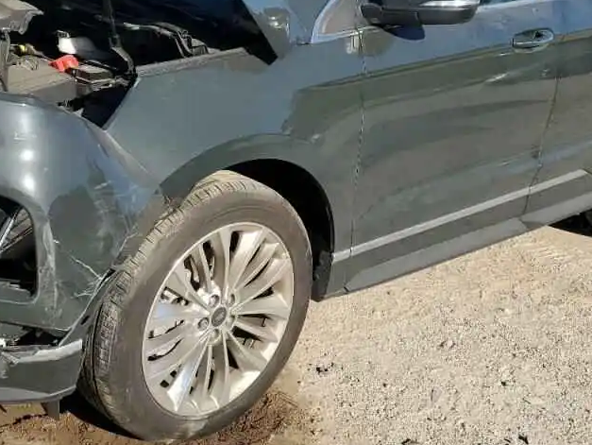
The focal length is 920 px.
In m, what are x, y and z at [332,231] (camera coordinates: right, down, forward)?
(0.13, 0.03, 3.36)

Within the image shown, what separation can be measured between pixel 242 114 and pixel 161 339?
75 centimetres

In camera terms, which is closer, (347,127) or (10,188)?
(10,188)

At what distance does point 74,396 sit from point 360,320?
57.4 inches

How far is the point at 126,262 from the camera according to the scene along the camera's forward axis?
8.83 ft

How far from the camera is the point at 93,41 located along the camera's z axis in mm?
3240

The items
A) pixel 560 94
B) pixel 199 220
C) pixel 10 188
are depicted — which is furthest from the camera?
pixel 560 94

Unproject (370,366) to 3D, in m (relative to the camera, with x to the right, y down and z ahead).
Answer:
(0.30, 0.58, 3.83)

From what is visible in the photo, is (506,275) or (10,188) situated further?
(506,275)

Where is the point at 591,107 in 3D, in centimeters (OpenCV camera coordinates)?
(139, -55, 445)

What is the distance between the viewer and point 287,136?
9.92 ft

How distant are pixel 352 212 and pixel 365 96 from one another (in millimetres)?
425

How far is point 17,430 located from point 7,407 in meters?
0.15

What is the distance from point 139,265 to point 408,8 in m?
1.32

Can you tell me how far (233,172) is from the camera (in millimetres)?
3046

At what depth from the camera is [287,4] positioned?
3067 mm

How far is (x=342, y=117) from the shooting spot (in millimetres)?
3210

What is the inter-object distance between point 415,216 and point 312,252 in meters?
0.52

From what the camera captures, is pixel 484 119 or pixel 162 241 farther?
pixel 484 119

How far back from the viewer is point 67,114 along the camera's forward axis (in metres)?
2.48

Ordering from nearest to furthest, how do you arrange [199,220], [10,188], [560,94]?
1. [10,188]
2. [199,220]
3. [560,94]

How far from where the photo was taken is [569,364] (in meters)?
4.07

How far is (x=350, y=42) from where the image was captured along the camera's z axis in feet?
10.6
